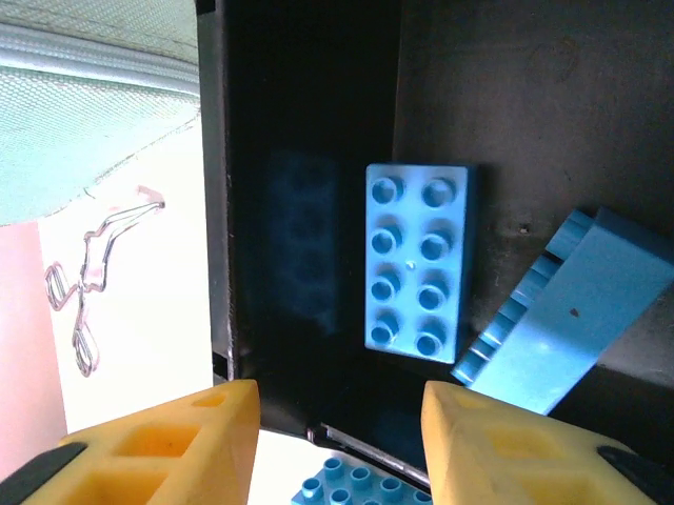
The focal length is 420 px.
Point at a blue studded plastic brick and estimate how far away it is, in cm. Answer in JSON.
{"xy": [419, 230], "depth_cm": 12.4}
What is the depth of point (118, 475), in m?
0.059
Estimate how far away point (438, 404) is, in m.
0.080
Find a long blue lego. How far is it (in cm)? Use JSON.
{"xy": [605, 268], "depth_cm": 9.3}
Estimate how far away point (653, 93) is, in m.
0.106
